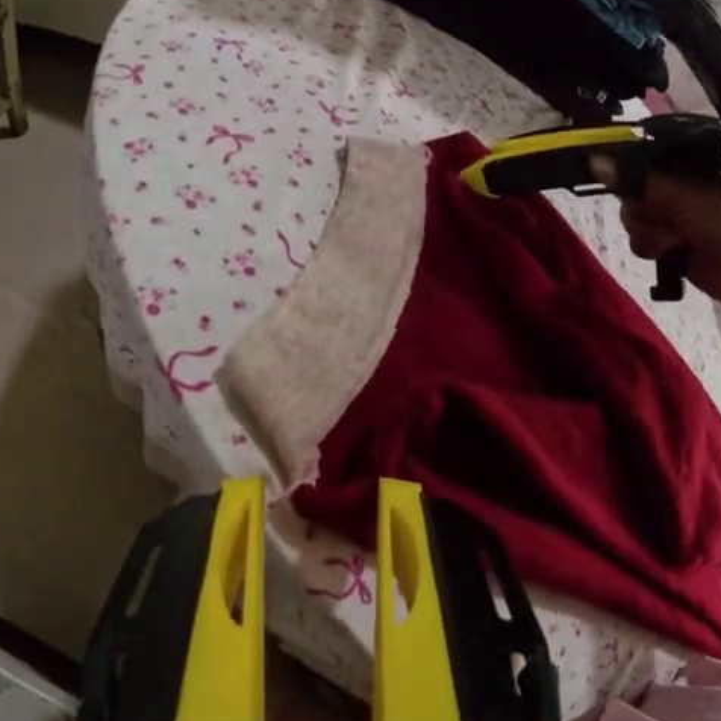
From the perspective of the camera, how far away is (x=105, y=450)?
935 mm

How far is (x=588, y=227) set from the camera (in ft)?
1.522

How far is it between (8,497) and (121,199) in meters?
1.008

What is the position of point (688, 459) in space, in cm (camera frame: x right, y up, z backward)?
(28.2, -6.3, -30.0)

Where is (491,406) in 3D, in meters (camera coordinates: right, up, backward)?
(0.074, -0.023, -0.235)

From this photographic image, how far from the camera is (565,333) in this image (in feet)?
0.993

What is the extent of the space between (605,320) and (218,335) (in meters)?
0.284

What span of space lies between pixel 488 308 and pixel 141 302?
225 millimetres

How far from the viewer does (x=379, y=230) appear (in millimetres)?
288

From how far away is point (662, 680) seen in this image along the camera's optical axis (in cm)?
30.3

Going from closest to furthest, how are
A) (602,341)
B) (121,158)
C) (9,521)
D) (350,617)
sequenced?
(350,617) < (121,158) < (602,341) < (9,521)

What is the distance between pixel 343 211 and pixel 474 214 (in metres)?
0.098

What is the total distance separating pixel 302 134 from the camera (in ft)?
1.002

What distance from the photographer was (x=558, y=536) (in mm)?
240

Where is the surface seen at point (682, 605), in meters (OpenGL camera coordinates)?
(0.324, -0.207, -0.301)

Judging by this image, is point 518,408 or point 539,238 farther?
point 539,238

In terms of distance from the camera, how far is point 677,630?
0.980 feet

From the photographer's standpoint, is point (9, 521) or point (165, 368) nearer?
point (165, 368)

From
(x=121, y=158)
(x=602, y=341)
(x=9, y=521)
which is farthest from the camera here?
(x=9, y=521)

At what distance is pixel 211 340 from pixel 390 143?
22.1 centimetres

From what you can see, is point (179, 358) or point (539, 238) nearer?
point (179, 358)

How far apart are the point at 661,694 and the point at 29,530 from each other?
1242mm

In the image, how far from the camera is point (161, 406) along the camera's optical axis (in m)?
0.207
